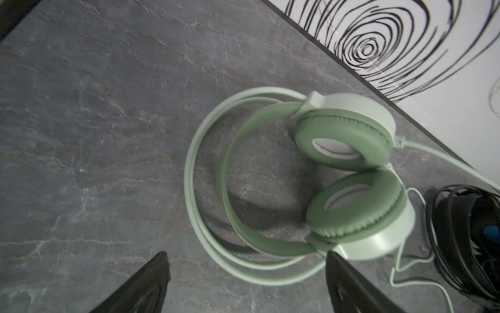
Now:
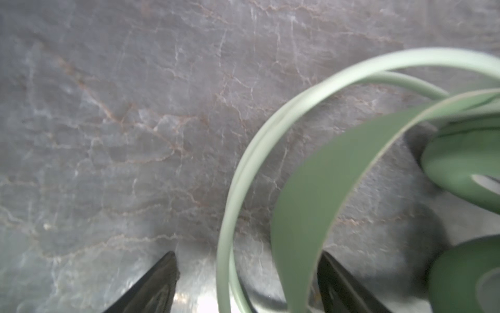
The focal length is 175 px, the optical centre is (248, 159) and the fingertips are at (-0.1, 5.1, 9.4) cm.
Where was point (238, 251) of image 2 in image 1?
[196, 190]
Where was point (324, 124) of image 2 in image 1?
[243, 123]
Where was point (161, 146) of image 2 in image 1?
[152, 129]
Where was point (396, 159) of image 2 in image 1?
[285, 143]
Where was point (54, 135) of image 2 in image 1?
[91, 121]
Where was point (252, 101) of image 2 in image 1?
[203, 109]
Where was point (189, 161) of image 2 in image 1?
[168, 139]
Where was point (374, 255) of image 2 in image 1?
[278, 196]
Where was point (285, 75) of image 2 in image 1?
[221, 98]
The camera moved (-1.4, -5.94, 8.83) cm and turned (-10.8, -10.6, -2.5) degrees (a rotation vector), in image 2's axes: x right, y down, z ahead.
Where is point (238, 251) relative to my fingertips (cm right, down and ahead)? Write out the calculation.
In image 1: (196, 190)
Lens distortion: small
With the camera's turn undone = (196, 190) rotated by (10.8, 10.6, 2.5) degrees = (230, 155)
Disparity in y = 155 − 251 = -96 px
Pixels from centre = 155 − 159 = -4 px
Depth = (focal length × move down − pixels from centre × move ahead) / disparity = (175 × (-5.94) − (-4) × 8.83) / (-96) = (-1039.5 − (-35.32)) / (-96) = -1004.18 / (-96) = 10.5 cm
Right of the camera ≈ -0.6 cm
Down from the camera ≈ 5.1 cm
Offset = (right, down, depth) − fingertips = (-0.6, 5.1, 10.5) − (-0.1, 5.1, 9.4) = (-0.5, 0.0, 1.1) cm
Would closing now pinch that exact spot? maybe
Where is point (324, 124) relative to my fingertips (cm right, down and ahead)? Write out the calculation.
In image 1: (243, 123)
Lens distortion: small
With the camera's turn undone = (243, 123) rotated by (10.8, 10.6, 2.5) degrees = (279, 86)
Disparity in x = 279 − 324 = -45 px
Pixels from centre = 279 − 248 = 31 px
Depth = (focal length × move right − pixels from centre × move ahead) / disparity = (175 × (-1.4) − 31 × 8.83) / (-45) = (-245 − 273.73) / (-45) = -518.73 / (-45) = 11.5 cm
Right of the camera ≈ 5.0 cm
Down from the camera ≈ -2.1 cm
Offset = (right, down, depth) − fingertips = (5.0, -2.1, 11.5) − (-0.1, 5.1, 9.4) = (5.1, -7.2, 2.1) cm
Would closing now pinch that exact spot? no
